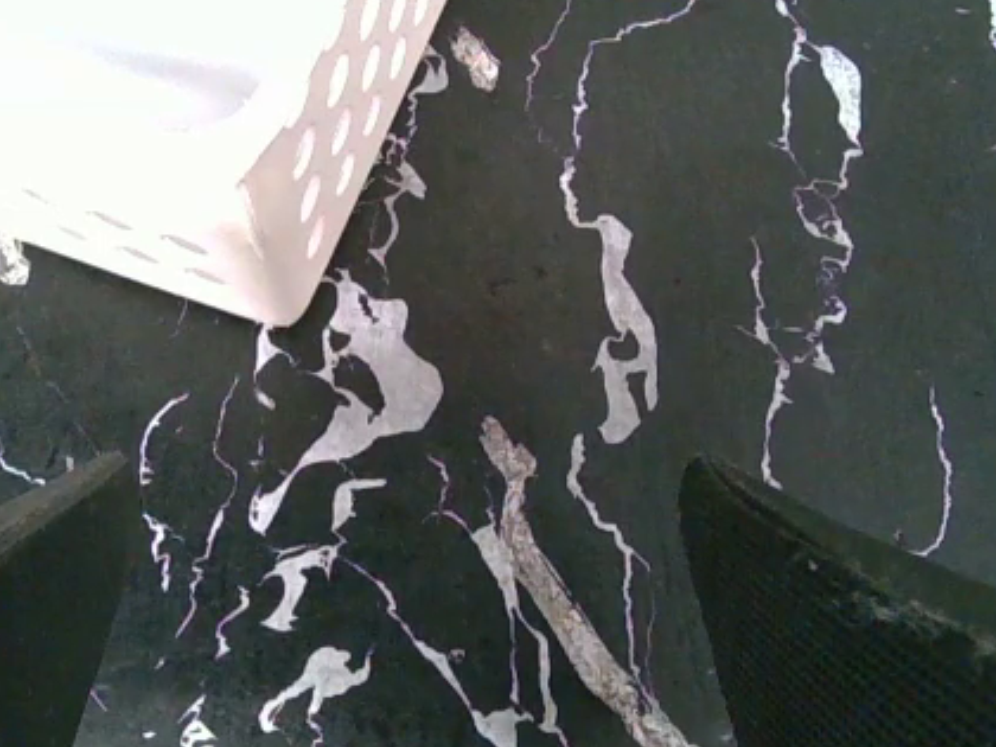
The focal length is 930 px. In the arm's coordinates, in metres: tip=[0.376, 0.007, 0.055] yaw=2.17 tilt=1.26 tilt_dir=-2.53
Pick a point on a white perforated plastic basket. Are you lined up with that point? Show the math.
White perforated plastic basket: pixel (110, 22)
Spot straight below the gripper: (416, 529)
Error right in the image: about -0.076 m
Error up in the image: about 0.121 m
Image right, in the arm's axes = (cos(yaw), sin(yaw)) = (cos(2.17), sin(2.17)) = (-0.564, 0.826)
Image up, in the arm's axes = (-sin(yaw), cos(yaw)) = (-0.826, -0.564)
Move = error right * image right + error up * image up = -0.076 * (-0.564, 0.826) + 0.121 * (-0.826, -0.564) = (-0.057, -0.131) m
Target = tip + move = (0.376, 0.007) + (-0.057, -0.131) = (0.319, -0.124) m
Length of the move = sqrt((-0.057)^2 + (-0.131)^2) = 0.143 m
Lined up (within 0.02 m)? 0.143 >= 0.02, so no
